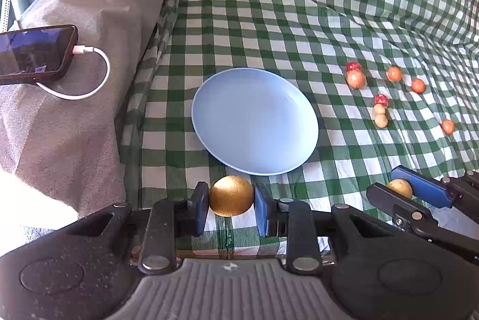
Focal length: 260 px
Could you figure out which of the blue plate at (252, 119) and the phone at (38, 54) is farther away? The blue plate is the more distant one.
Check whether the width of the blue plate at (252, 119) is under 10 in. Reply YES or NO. YES.
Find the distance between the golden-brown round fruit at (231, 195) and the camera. The depth is 13 cm.
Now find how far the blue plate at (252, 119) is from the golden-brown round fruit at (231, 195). They're about 27 cm apart.
